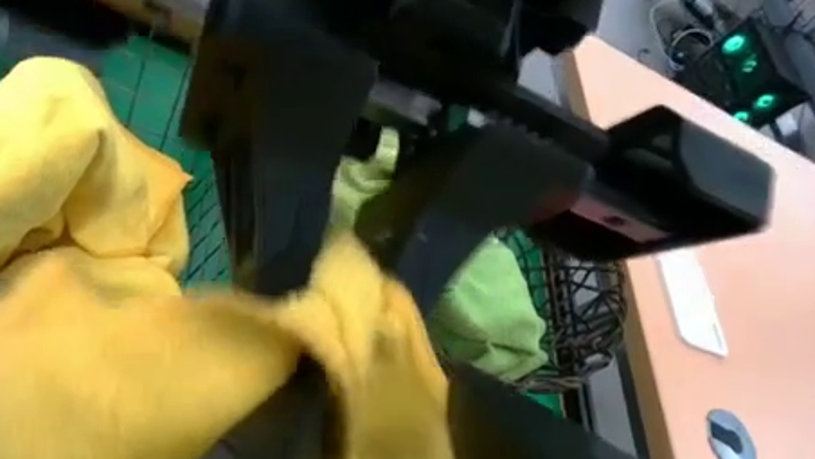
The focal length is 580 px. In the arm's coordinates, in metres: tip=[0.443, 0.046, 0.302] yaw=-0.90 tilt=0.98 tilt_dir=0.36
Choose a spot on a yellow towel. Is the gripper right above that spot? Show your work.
Yellow towel: pixel (44, 179)
Where the gripper would land: (365, 412)
Offset right in the picture ≈ -0.089 m
Offset up in the picture ≈ 0.155 m
Picture right, in the arm's axes = (cos(yaw), sin(yaw)) = (cos(-0.90), sin(-0.90)) = (0.622, -0.783)
Picture up, in the arm's axes = (-sin(yaw), cos(yaw)) = (0.783, 0.622)
Move = offset right × picture right + offset up × picture up = -0.089 × (0.622, -0.783) + 0.155 × (0.783, 0.622) = (0.066, 0.166) m
Target = tip + move = (0.443, 0.046) + (0.066, 0.166) = (0.509, 0.212) m
Distance to move = √(0.066² + 0.166²) = 0.179 m
Lined up (within 0.02 m)? 0.179 ≥ 0.02, so no
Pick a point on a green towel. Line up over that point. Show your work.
Green towel: pixel (488, 326)
Where the gripper would land: (365, 412)
Offset right in the picture ≈ 0.190 m
Offset up in the picture ≈ 0.149 m
Picture right, in the arm's axes = (cos(yaw), sin(yaw)) = (cos(-0.90), sin(-0.90)) = (0.622, -0.783)
Picture up, in the arm's axes = (-sin(yaw), cos(yaw)) = (0.783, 0.622)
Move = offset right × picture right + offset up × picture up = 0.190 × (0.622, -0.783) + 0.149 × (0.783, 0.622) = (0.235, -0.056) m
Target = tip + move = (0.443, 0.046) + (0.235, -0.056) = (0.678, -0.010) m
Distance to move = √(0.235² + (-0.056)²) = 0.242 m
Lined up already (within 0.02 m)? 0.242 ≥ 0.02, so no
